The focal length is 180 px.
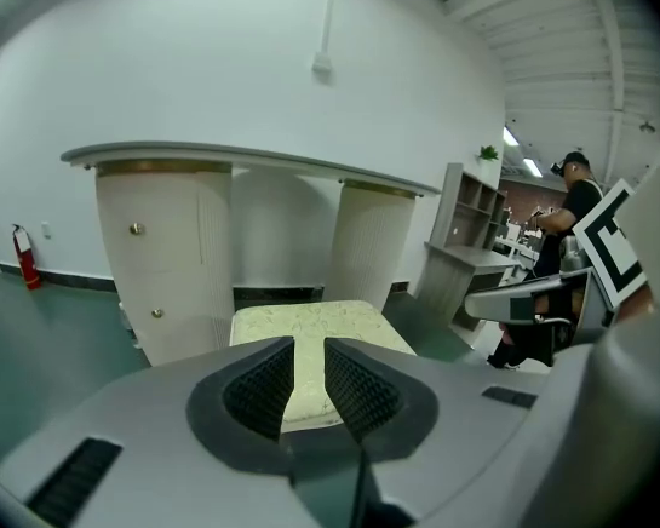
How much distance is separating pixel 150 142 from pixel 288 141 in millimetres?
682

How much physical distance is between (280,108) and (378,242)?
0.737m

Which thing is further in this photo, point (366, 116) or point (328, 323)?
point (366, 116)

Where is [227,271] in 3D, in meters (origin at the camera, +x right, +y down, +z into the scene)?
(-0.317, 0.028, 0.511)

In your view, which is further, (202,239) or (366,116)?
(366,116)

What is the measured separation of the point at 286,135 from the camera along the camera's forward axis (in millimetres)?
703

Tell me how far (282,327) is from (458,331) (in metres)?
1.749

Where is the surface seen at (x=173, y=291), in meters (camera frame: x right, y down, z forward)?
(-0.380, 0.075, 0.354)

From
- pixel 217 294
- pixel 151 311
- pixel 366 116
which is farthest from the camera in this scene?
pixel 366 116

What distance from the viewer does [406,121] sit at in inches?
34.02

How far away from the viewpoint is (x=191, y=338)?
435 mm

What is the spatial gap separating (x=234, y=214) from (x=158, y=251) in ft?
1.786

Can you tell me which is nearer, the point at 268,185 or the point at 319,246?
the point at 268,185

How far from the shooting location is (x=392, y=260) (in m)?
0.656

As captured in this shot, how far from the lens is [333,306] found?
17.05 inches

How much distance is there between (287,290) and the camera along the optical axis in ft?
3.490

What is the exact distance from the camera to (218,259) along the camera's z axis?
45.4 cm

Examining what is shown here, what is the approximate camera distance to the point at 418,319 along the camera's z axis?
3.706 feet

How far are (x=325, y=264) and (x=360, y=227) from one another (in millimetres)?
522

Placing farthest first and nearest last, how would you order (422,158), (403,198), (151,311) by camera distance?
1. (422,158)
2. (403,198)
3. (151,311)

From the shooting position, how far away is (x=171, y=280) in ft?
1.117

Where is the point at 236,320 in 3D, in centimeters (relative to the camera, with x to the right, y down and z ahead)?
(-18.9, 12.0, 34.0)

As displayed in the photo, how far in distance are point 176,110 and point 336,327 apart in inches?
41.14
